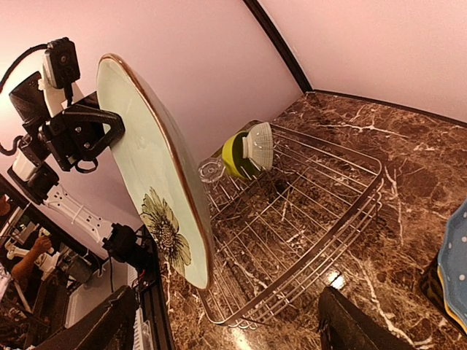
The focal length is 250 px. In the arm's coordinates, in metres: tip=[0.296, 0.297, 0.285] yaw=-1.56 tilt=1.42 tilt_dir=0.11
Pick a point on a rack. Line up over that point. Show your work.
Rack: pixel (284, 222)
Going straight down, the gripper lands: below the picture
Offset right in the picture ≈ -0.050 m
Offset up in the picture ≈ 0.288 m
Picture right, in the arm's axes = (cos(yaw), sin(yaw)) = (cos(-1.56), sin(-1.56)) = (0.011, -1.000)
Picture up, in the arm's axes = (-sin(yaw), cos(yaw)) = (1.000, 0.011)
Move = offset right * picture right + offset up * picture up = -0.050 * (0.011, -1.000) + 0.288 * (1.000, 0.011) = (0.287, 0.053) m
New position = tip + move = (0.296, 0.297) + (0.287, 0.053) = (0.583, 0.350) m
Length of the move = sqrt(0.287^2 + 0.053^2) = 0.292 m
Lined up before the move (within 0.02 m)? 0.292 >= 0.02, so no
